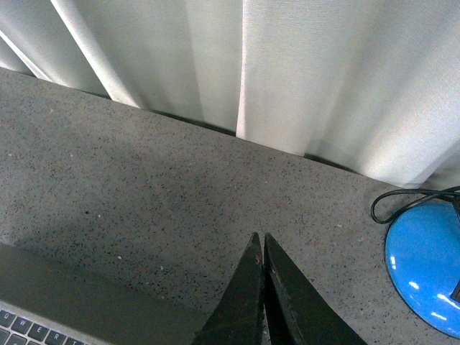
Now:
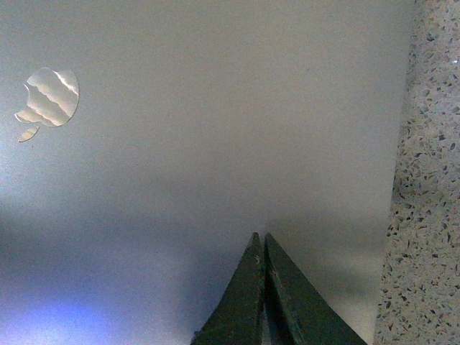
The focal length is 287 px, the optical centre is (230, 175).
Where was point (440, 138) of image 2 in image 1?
out of view
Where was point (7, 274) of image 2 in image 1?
out of view
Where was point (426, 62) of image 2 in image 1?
out of view
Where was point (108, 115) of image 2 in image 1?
out of view
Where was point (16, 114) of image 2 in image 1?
out of view
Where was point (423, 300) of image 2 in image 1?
out of view
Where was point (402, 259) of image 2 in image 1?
out of view
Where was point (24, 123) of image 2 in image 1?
out of view
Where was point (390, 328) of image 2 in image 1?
out of view
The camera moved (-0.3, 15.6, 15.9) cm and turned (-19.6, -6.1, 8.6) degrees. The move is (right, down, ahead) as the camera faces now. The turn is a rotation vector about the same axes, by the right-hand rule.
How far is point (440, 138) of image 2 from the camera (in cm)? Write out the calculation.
Match in image 1: out of view, so can't triangulate
Depth: about 13.0 cm
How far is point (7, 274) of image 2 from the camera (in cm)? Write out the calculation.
Match in image 1: out of view, so can't triangulate
Depth: about 10.5 cm
